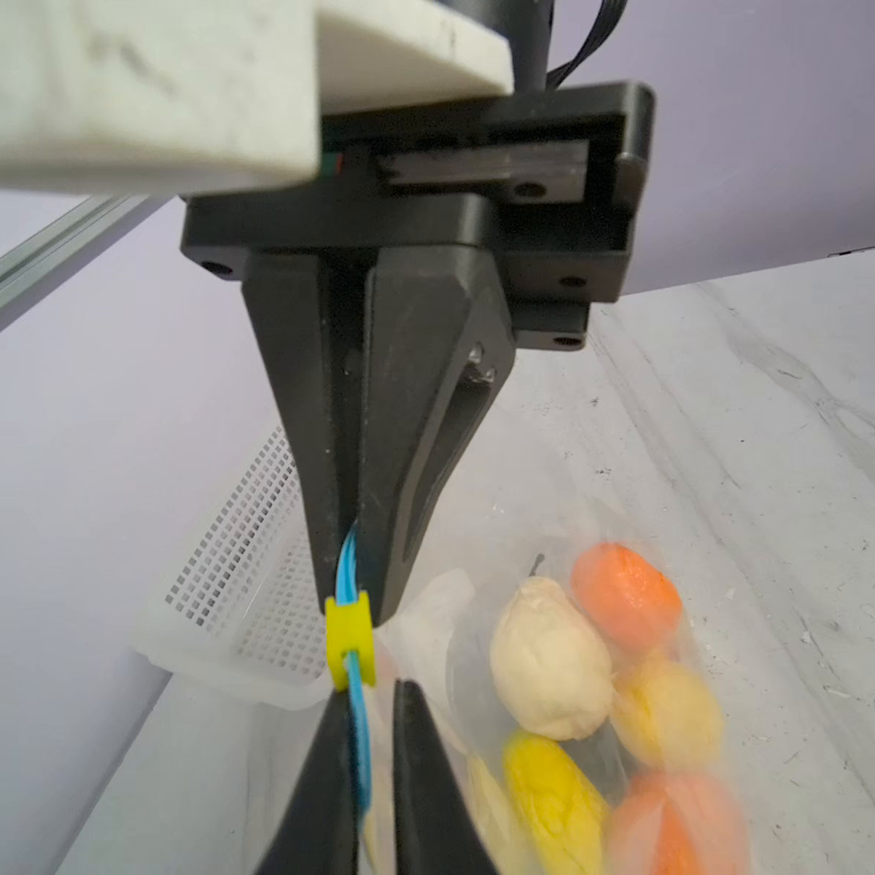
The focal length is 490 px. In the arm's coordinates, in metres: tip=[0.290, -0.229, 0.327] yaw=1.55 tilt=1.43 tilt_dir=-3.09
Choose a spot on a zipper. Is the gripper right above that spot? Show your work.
Zipper: pixel (358, 728)
Going straight down, the gripper lands at: (374, 714)
Gap right in the image ~ 0.002 m
Gap up in the image ~ -0.007 m
Image right, in the arm's axes = (cos(yaw), sin(yaw)) = (cos(1.55), sin(1.55)) = (0.021, 1.000)
Image up, in the arm's axes = (-sin(yaw), cos(yaw)) = (-1.000, 0.021)
Move = gap right * image right + gap up * image up = 0.002 * (0.021, 1.000) + (-0.007) * (-1.000, 0.021) = (0.007, 0.002) m
New position = tip + move = (0.290, -0.229) + (0.007, 0.002) = (0.297, -0.227) m
Distance to move = sqrt(0.007**2 + 0.002**2) = 0.007 m
Lined up (within 0.02 m)? 0.007 < 0.02, so yes
